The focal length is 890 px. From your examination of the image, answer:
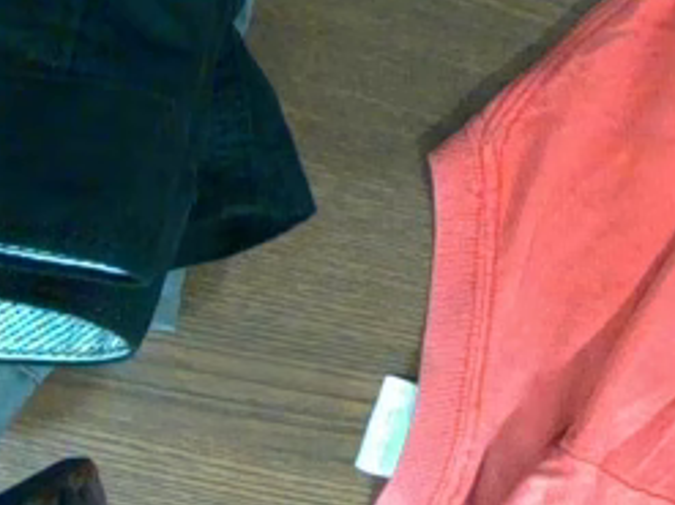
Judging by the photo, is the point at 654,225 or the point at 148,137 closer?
the point at 148,137

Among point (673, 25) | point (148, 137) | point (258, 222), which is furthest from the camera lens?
point (673, 25)

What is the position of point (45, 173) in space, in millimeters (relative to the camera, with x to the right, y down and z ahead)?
(-58, -17, 200)

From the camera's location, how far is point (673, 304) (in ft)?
1.017

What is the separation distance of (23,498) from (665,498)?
0.271 meters

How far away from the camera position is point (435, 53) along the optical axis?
0.319m

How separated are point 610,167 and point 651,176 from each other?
16 millimetres

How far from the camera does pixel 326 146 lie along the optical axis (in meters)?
0.322

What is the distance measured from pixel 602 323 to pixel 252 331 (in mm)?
123

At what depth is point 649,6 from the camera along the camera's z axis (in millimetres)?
308

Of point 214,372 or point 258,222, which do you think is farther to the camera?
point 214,372

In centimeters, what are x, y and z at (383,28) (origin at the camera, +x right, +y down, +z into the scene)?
(1.7, -8.1, 32.0)

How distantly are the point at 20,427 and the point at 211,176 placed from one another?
12.4 cm

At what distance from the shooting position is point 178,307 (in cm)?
32.5

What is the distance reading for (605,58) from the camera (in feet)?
1.016

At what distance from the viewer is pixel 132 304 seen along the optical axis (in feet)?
0.728

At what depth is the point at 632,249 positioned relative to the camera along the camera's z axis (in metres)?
0.312

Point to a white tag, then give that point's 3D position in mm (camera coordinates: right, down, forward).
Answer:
(386, 432), at (19, 63, 321)
